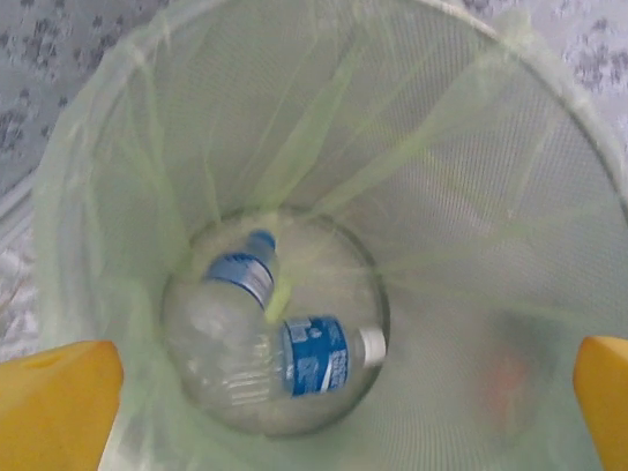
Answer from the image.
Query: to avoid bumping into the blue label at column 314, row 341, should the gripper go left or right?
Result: Right
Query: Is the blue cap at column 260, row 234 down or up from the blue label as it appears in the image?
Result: Up
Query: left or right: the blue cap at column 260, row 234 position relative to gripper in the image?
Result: Left
